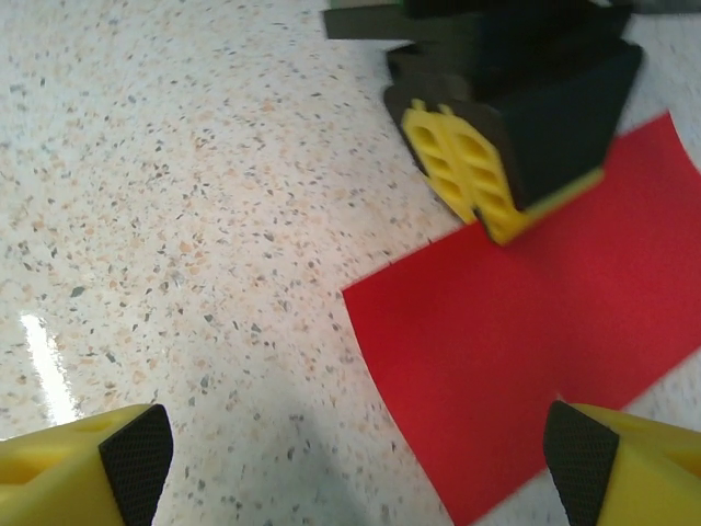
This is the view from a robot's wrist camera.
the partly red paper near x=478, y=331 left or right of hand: Right
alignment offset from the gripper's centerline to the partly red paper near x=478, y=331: Right by 0.046 m, down by 0.022 m
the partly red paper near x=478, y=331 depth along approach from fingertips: 0.068 m
